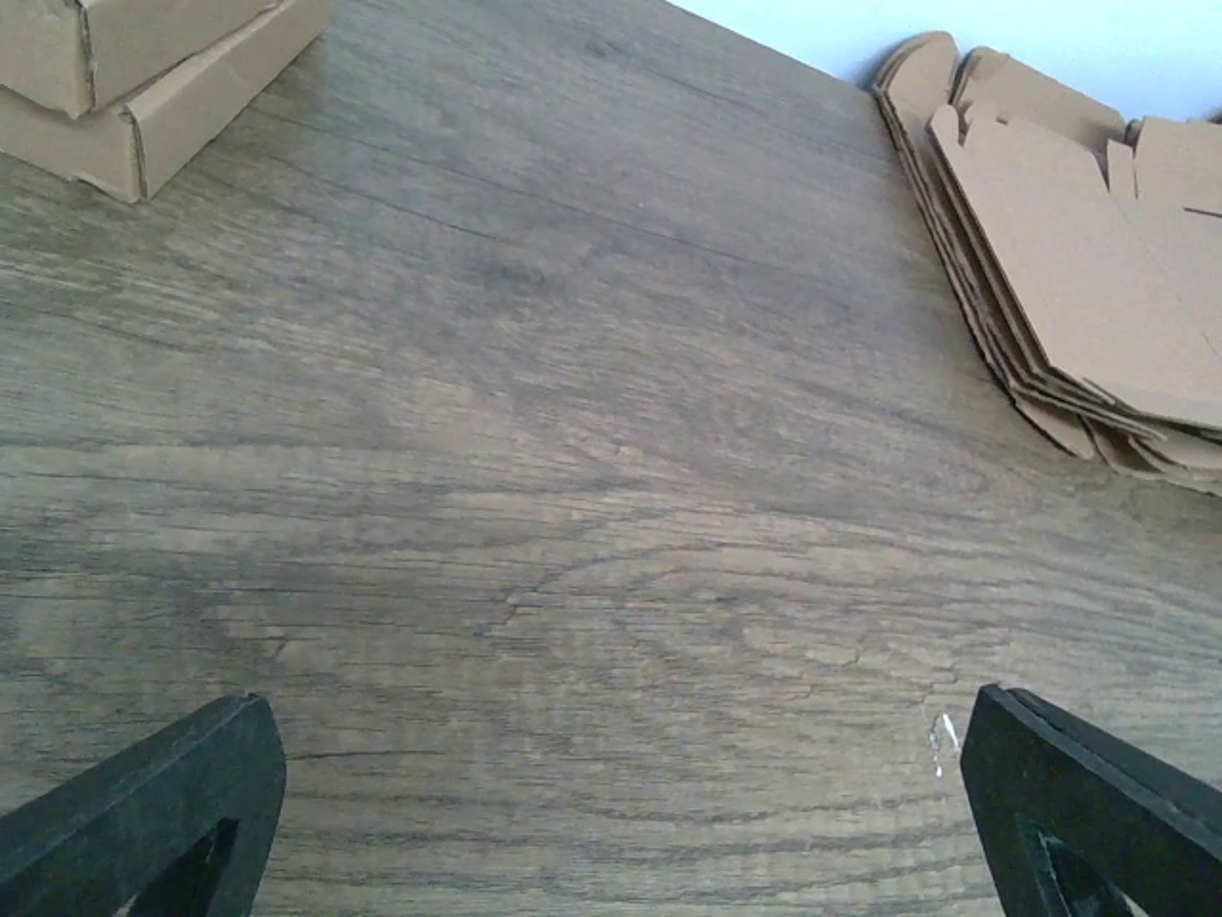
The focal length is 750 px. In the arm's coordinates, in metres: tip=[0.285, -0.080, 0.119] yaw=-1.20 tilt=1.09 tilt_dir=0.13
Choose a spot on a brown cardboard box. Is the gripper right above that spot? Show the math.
Brown cardboard box: pixel (125, 148)
Going straight down, the gripper lands at: (438, 851)
Offset right in the image ≈ -0.120 m
Offset up in the image ≈ 0.173 m
Image right, in the arm's axes = (cos(yaw), sin(yaw)) = (cos(-1.20), sin(-1.20)) = (0.362, -0.932)
Image up, in the arm's axes = (-sin(yaw), cos(yaw)) = (0.932, 0.362)
Move = offset right × image right + offset up × image up = -0.120 × (0.362, -0.932) + 0.173 × (0.932, 0.362) = (0.118, 0.174) m
New position = tip + move = (0.285, -0.080) + (0.118, 0.174) = (0.403, 0.094) m
Length of the move = √(0.118² + 0.174²) = 0.210 m
Lined up (within 0.02 m)? 0.210 ≥ 0.02, so no
